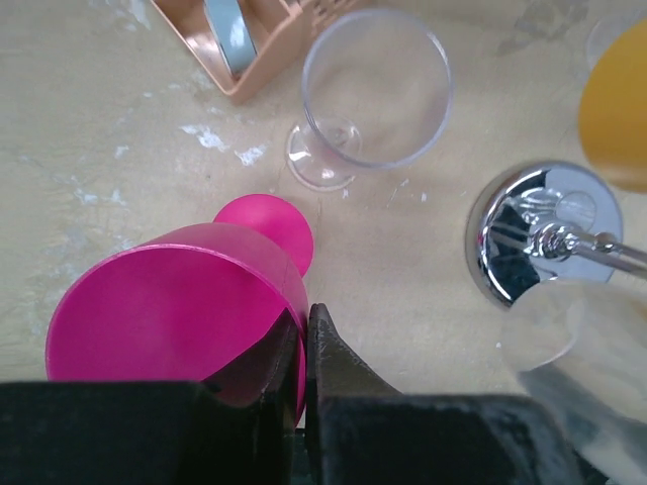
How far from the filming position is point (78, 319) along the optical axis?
0.129m

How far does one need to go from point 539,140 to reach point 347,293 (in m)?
0.225

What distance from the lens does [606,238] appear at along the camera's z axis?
253mm

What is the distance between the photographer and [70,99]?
0.316 metres

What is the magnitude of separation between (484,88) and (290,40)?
0.182 m

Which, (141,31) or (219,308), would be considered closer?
(219,308)

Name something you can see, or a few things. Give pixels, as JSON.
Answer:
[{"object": "pink wine glass", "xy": [172, 303]}, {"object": "clear wine glass", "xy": [374, 91]}]

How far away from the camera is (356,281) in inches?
14.18

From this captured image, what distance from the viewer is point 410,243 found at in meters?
0.360

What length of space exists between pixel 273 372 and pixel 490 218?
12.21 inches

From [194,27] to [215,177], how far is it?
0.121m

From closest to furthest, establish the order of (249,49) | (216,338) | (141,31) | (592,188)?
(216,338) → (249,49) → (141,31) → (592,188)

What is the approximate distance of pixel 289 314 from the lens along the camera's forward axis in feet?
0.415

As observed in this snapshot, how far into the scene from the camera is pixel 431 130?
0.481ft

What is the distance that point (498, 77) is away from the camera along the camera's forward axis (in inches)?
13.69

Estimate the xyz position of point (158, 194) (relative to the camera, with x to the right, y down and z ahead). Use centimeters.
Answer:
(-14.5, -4.4, 33.3)

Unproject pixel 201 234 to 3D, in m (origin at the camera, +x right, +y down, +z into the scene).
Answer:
(-0.042, -0.004, 0.131)

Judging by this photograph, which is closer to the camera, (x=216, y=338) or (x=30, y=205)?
(x=216, y=338)
